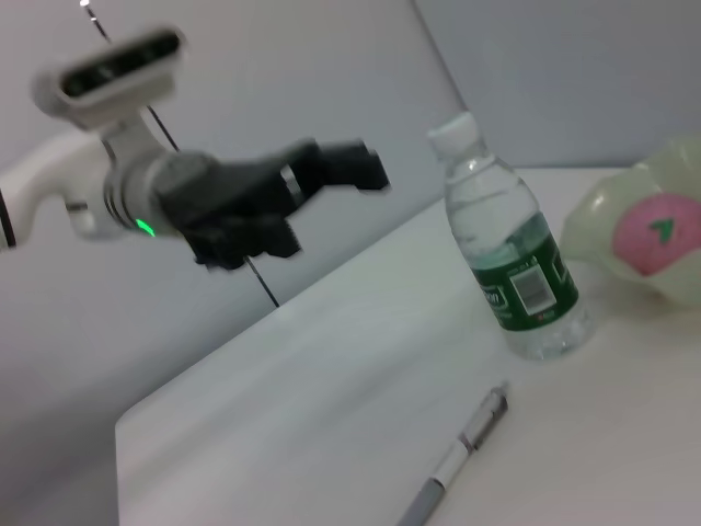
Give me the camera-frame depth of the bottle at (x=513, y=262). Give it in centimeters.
43.1 centimeters from the camera.

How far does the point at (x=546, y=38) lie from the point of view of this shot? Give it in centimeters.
Approximately 69.5 centimeters.

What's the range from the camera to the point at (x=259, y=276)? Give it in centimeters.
I'd say 86.9 centimeters.

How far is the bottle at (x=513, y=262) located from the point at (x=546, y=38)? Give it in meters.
0.364 meters or so.

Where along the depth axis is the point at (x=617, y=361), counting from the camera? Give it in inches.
I'd say 16.7 inches.

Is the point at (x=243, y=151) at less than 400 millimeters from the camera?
no

